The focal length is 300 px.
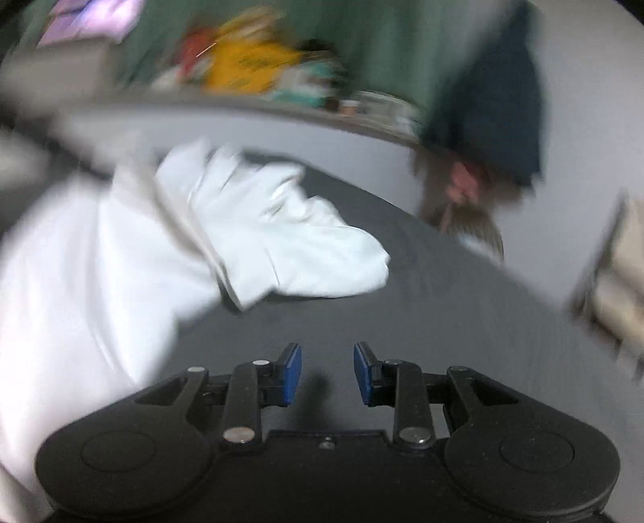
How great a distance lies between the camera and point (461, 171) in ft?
3.921

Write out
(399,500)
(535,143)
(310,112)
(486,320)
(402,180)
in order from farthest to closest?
(402,180)
(535,143)
(310,112)
(486,320)
(399,500)

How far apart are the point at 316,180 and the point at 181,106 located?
13.96 inches

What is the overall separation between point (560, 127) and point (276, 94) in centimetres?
138.6

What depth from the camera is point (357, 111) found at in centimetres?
120.2

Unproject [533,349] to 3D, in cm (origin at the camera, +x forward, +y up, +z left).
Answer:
(34.3, -9.2, -27.8)

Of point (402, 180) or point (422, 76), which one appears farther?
point (402, 180)

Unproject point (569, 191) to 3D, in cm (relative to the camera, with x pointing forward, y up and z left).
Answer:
(113.9, 46.2, -121.2)

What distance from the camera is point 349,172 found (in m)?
1.045

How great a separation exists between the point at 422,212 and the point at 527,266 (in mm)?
680

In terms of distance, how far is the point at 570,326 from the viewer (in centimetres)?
43.7

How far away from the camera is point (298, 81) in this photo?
910 millimetres

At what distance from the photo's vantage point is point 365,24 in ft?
3.631

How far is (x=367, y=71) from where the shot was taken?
1162mm

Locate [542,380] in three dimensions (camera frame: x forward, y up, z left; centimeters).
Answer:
(29.2, -12.1, -25.9)

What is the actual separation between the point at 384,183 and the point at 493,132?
53.7cm

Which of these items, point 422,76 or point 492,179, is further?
point 492,179

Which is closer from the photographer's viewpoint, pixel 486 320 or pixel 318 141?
pixel 486 320

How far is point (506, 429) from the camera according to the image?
0.055 meters

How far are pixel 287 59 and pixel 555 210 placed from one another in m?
1.440

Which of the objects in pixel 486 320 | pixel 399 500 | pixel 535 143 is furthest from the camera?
pixel 535 143

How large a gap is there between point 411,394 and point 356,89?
1515 millimetres

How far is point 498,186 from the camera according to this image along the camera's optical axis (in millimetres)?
1407
